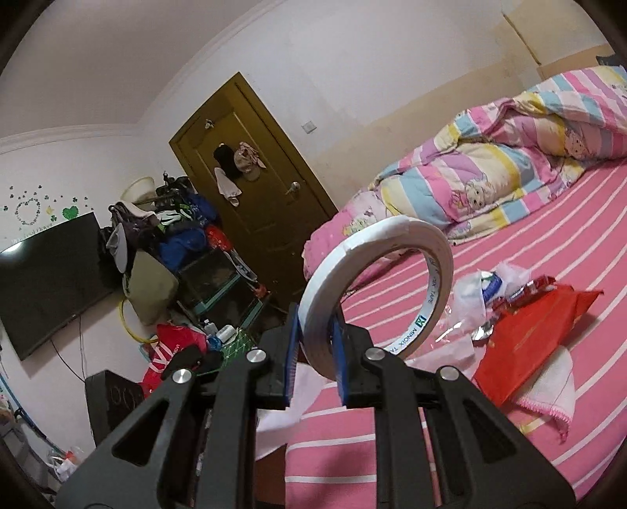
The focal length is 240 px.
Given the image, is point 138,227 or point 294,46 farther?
point 294,46

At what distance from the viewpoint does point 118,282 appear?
111.3cm

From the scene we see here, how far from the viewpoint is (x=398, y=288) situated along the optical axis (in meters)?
0.571

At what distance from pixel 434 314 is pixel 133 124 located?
2858mm

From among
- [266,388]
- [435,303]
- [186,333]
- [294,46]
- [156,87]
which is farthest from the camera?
[156,87]

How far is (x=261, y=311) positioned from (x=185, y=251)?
0.731 metres

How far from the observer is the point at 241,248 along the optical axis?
198.4cm

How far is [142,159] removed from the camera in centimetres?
175.0

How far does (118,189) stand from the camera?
1.430 meters

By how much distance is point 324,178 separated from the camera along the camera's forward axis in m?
1.713

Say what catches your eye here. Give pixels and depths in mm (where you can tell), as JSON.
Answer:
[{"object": "wall TV", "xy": [51, 282]}, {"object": "brown door", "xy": [251, 188], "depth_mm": 1785}, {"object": "white tape roll", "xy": [431, 298], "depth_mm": 140}, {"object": "red bag", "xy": [525, 337]}]

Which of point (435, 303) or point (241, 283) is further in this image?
point (241, 283)

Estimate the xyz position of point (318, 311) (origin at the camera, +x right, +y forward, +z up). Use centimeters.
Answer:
(0.2, 10.5, -2.6)

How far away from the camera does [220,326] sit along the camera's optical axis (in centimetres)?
142.6

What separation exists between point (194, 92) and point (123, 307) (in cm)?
184.7

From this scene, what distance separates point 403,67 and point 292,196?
4.352ft

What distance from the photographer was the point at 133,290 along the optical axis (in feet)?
3.325

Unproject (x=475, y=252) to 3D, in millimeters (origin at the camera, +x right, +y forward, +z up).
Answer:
(380, 481, -2)
